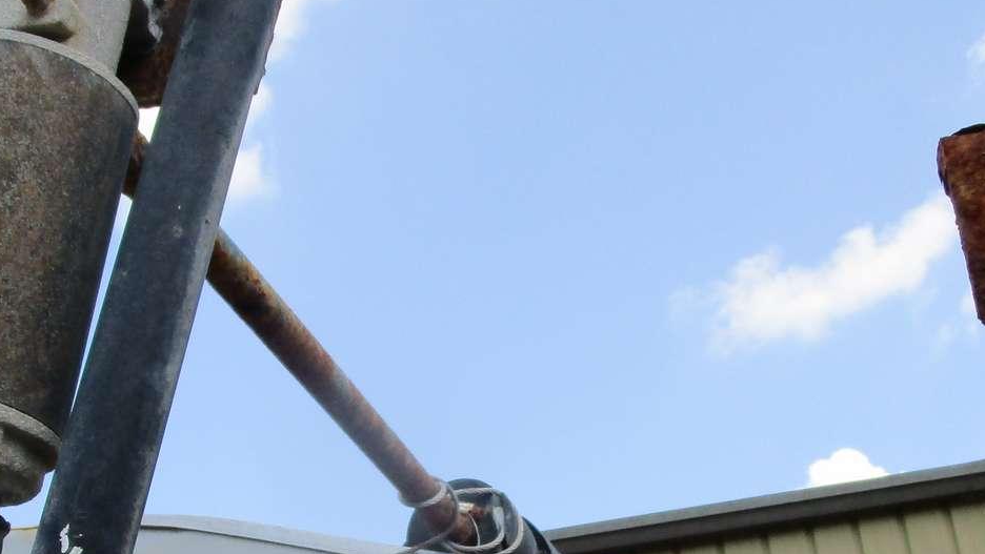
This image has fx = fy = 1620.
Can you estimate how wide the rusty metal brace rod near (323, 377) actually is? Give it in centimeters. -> 2.6 centimeters wide.
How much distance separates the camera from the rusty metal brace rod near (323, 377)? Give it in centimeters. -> 99.9 centimeters, roughly.
